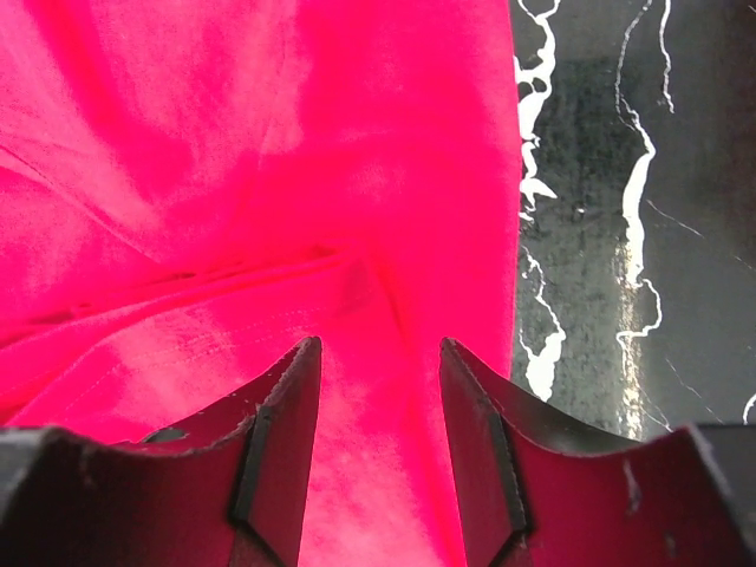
If the end effector travels 0.09 m straight along where it's pointed, does it stop short of the cloth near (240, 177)? -> No
Does the end effector have to travel left to line up with the cloth? -> Yes
